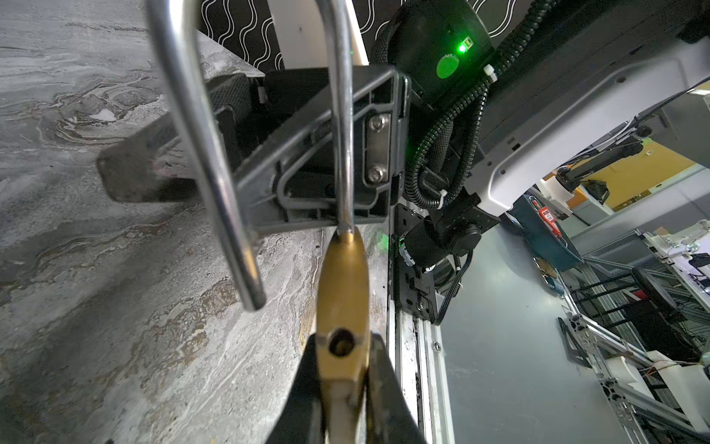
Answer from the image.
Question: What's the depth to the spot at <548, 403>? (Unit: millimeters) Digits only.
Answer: 382

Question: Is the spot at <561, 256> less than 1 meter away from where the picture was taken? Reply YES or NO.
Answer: YES.

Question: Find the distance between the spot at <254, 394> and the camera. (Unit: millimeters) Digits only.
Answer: 210

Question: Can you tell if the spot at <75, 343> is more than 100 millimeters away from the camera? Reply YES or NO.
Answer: YES.

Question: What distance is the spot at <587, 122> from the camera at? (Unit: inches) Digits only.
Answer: 8.7

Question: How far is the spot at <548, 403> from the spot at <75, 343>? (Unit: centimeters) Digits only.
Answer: 57.4

